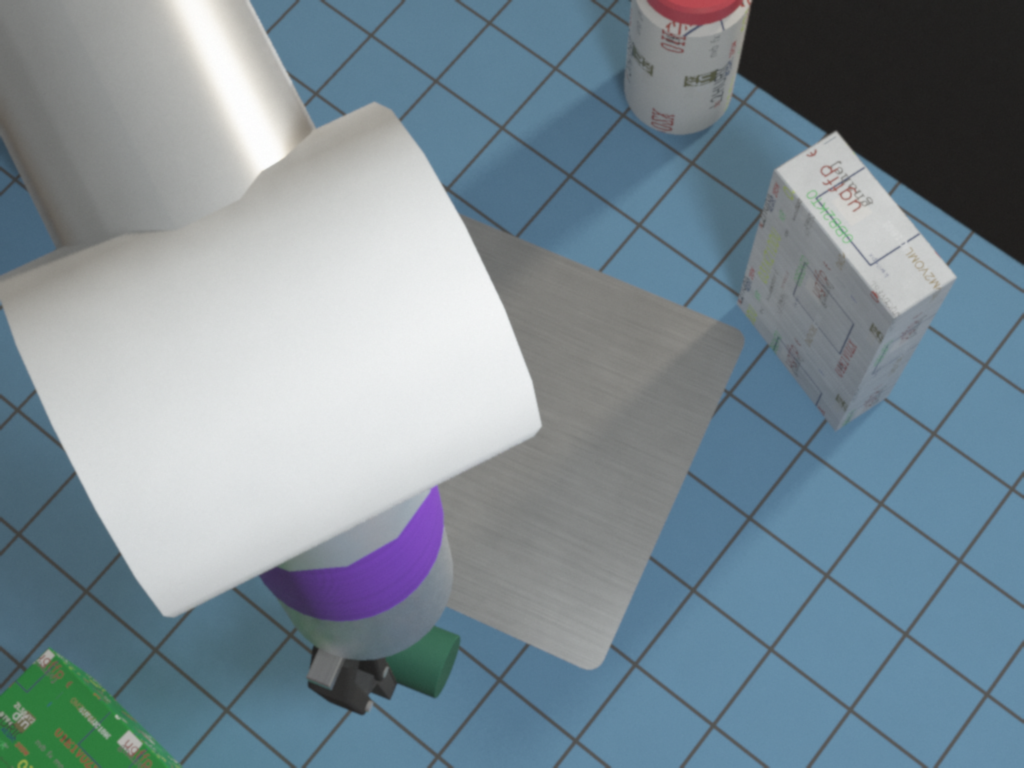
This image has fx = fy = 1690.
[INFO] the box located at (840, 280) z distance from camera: 79 centimeters
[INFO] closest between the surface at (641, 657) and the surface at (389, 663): the surface at (389, 663)
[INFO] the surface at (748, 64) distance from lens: 153 centimeters
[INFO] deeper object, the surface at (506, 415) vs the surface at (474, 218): the surface at (474, 218)
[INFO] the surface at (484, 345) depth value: 40 centimeters
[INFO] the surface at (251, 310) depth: 39 centimeters
